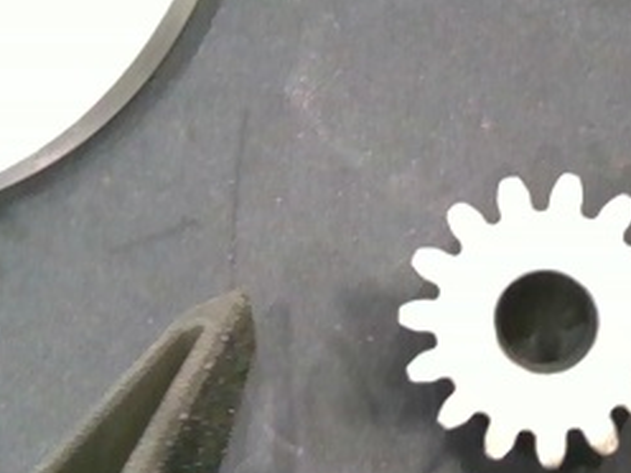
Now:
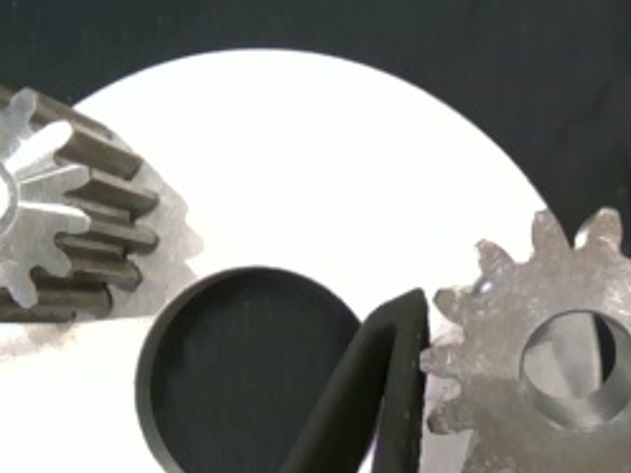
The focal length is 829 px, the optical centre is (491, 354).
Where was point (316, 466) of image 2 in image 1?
on the gripper
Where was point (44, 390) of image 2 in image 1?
out of view
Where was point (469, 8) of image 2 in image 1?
out of view
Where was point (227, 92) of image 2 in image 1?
out of view
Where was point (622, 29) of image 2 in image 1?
out of view
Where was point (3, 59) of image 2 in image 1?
out of view
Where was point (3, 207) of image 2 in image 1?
out of view
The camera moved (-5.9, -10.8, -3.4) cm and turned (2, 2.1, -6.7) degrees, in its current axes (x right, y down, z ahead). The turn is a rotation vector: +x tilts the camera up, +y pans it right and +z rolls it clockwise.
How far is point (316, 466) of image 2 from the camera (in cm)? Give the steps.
Match in image 1: it moves with the camera, so can't triangulate
Estimated depth ≈ 8.9 cm
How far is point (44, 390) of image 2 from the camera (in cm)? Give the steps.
Match in image 1: out of view, so can't triangulate
Estimated depth ≈ 16.9 cm
